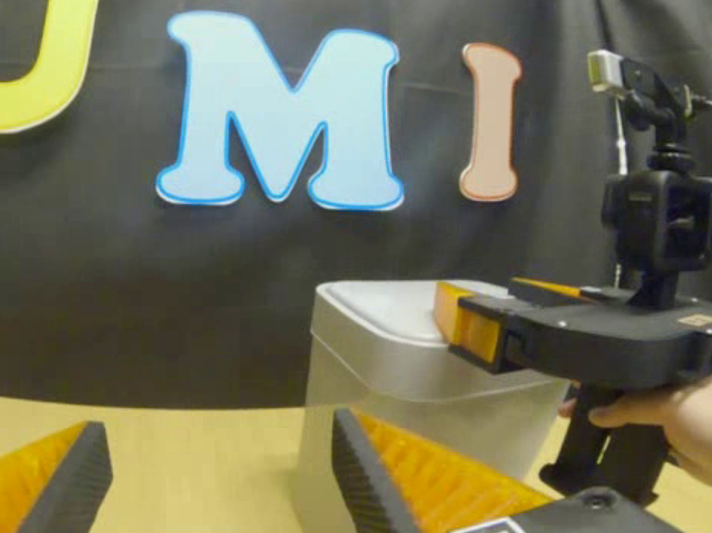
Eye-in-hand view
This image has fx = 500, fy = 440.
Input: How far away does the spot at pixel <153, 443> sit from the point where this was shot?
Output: That's 60.9 cm.
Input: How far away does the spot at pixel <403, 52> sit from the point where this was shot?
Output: That's 80.7 cm.
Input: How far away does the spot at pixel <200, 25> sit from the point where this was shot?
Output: That's 63.4 cm.
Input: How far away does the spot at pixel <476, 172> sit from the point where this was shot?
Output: That's 90.7 cm.
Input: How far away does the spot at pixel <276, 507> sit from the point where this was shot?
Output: That's 51.9 cm.
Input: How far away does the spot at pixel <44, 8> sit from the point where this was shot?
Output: That's 52.9 cm.
